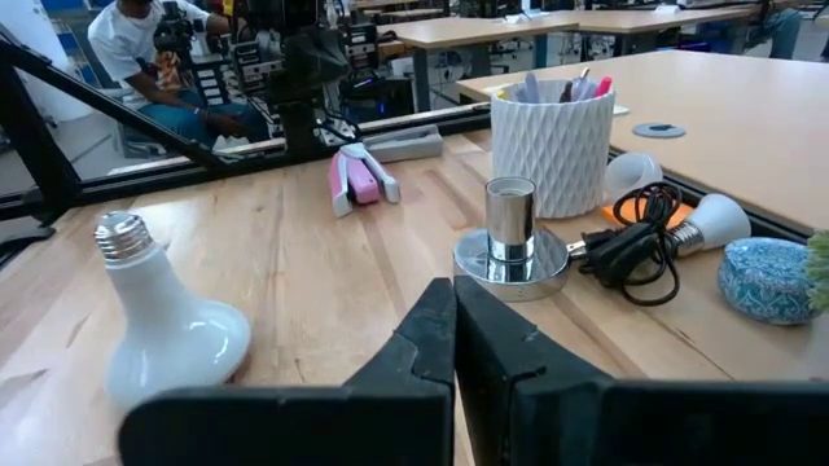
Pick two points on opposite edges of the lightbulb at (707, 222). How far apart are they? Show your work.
True span ≈ 4.2 cm
Edges: (699, 201), (716, 246)
Span in the image = √((716 − 699)² + (246 − 201)²) = 48 px
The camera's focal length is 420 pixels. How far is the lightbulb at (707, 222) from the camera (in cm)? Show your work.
Depth = focal length × true span / span in the image = 420 × 4.2 / 48 = 36.8 cm
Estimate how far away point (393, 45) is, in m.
2.063
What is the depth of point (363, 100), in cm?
244.5
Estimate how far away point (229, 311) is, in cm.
31.0
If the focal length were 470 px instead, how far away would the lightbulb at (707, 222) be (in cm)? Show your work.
Depth = focal length × true span / span in the image = 470 × 4.2 / 48 = 41.1 cm
